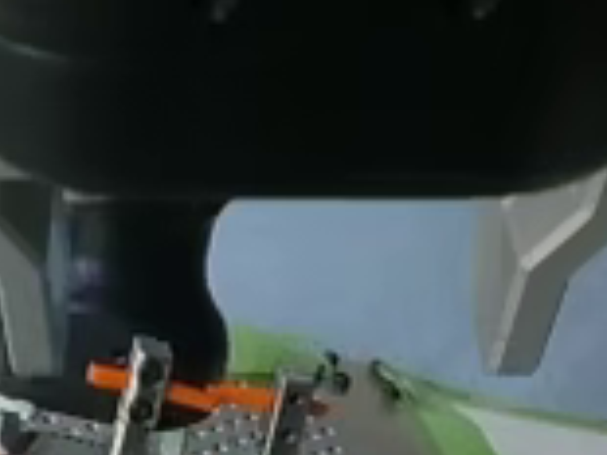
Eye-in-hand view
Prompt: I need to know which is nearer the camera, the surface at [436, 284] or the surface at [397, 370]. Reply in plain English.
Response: Should be the surface at [397, 370].

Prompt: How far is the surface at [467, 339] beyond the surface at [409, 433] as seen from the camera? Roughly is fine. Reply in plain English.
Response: The surface at [467, 339] sits 162 mm further back.

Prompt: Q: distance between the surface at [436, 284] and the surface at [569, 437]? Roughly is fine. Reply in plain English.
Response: Looks like 184 mm.

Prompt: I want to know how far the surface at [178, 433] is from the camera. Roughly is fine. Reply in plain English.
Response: It's about 347 mm away.

